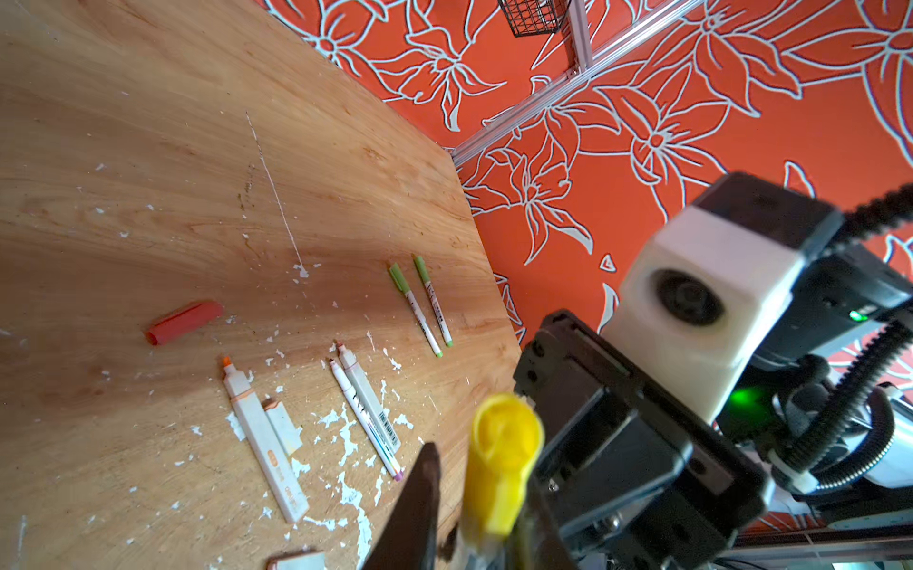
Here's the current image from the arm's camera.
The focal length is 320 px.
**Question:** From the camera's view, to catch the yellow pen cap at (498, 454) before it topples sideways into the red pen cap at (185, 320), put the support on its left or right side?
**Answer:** Left

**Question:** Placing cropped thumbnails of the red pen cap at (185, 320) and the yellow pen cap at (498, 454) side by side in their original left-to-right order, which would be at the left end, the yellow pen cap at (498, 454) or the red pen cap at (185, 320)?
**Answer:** The red pen cap

